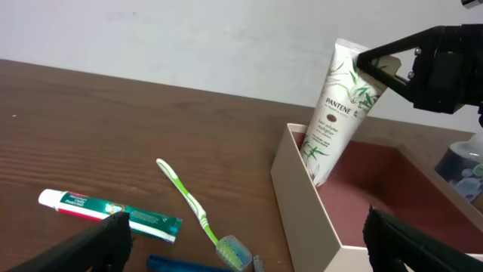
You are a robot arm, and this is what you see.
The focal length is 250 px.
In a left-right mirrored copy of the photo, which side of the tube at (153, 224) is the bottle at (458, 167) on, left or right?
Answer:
left
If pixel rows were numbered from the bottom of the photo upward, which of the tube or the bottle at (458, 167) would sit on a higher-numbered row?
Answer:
the bottle
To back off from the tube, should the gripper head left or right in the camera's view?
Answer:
right
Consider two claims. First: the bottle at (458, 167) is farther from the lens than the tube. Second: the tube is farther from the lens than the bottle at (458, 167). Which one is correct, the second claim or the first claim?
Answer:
the first claim
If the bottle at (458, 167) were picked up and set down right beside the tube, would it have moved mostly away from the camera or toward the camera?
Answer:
toward the camera
